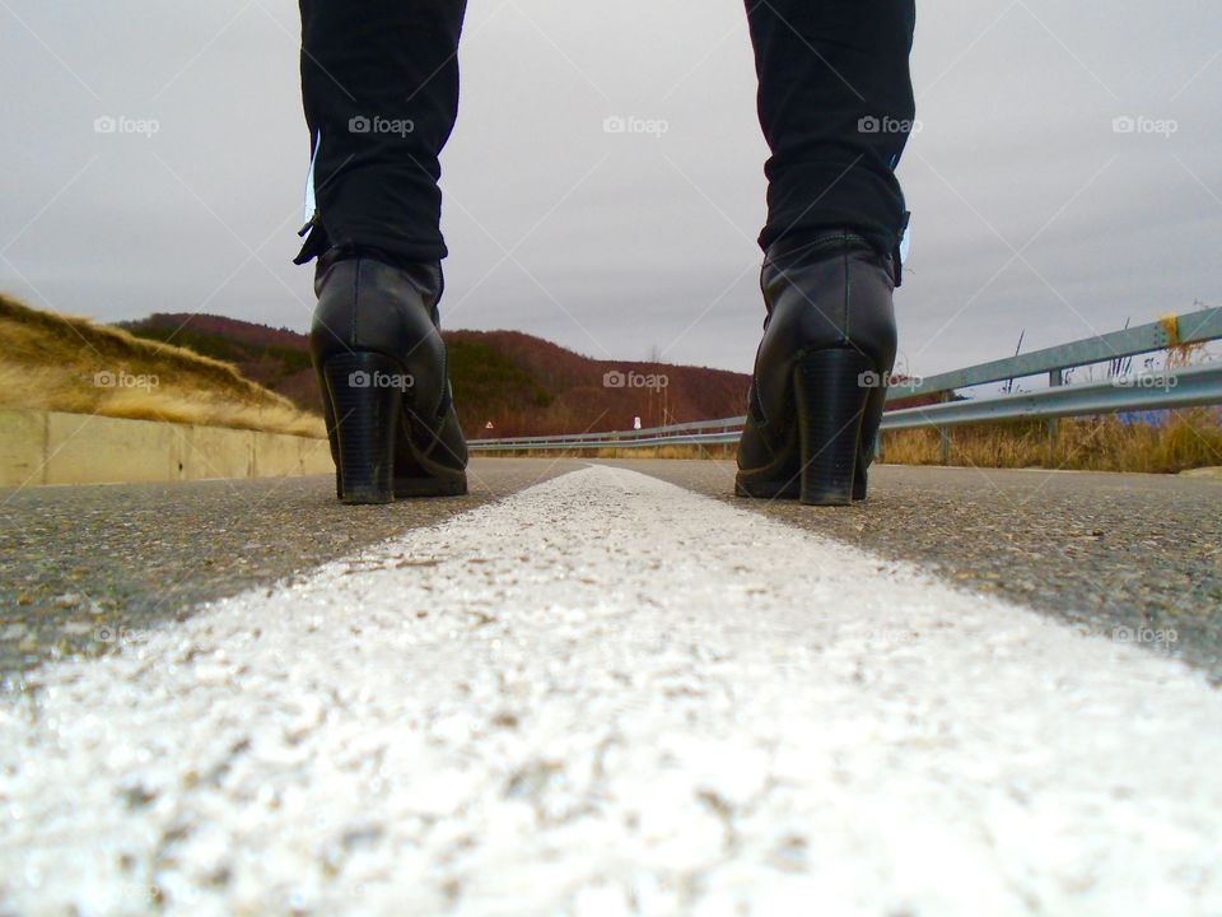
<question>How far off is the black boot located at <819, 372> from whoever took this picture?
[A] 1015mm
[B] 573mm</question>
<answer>B</answer>
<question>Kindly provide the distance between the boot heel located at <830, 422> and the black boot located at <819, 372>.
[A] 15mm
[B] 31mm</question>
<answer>B</answer>
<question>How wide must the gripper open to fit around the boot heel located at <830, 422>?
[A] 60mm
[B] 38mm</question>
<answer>B</answer>
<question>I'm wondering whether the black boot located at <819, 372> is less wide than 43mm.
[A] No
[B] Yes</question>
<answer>A</answer>
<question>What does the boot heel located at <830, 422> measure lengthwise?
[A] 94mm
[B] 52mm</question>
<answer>A</answer>
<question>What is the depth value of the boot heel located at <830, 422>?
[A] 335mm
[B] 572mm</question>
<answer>B</answer>
